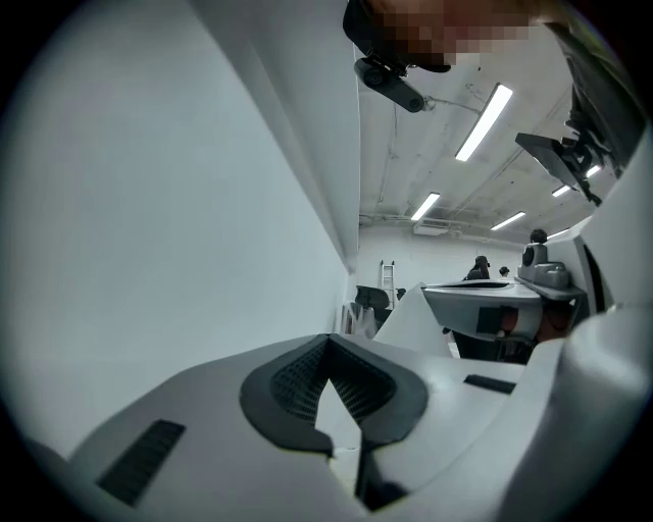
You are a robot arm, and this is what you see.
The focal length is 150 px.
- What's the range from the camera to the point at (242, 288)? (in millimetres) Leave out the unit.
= 220
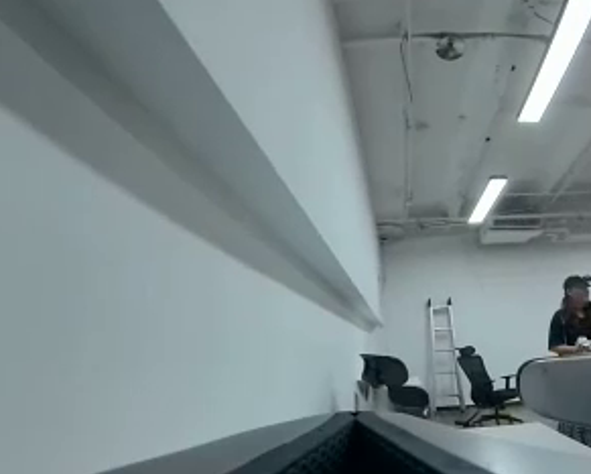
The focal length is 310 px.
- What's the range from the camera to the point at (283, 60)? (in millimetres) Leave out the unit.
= 779
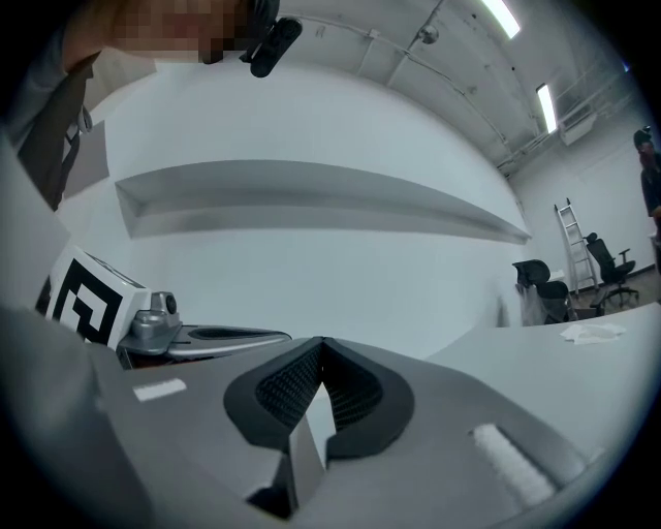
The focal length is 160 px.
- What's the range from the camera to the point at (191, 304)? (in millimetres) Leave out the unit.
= 377
